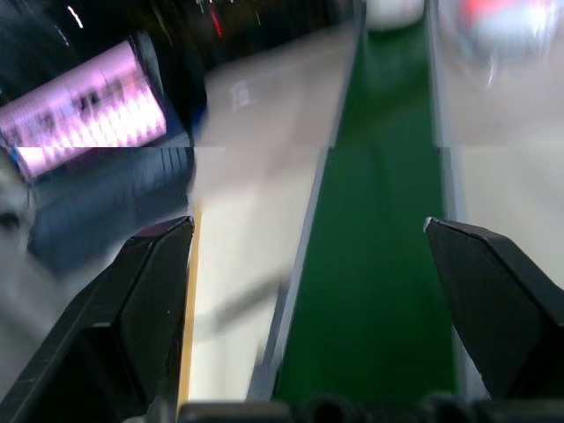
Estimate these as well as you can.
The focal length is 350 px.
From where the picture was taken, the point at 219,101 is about 20.6 inches away.
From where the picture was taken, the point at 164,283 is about 3.1 inches away.
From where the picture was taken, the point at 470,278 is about 3.3 inches away.
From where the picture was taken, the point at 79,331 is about 2.3 inches away.
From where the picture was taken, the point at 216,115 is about 19.7 inches away.
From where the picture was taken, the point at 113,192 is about 24.5 inches away.
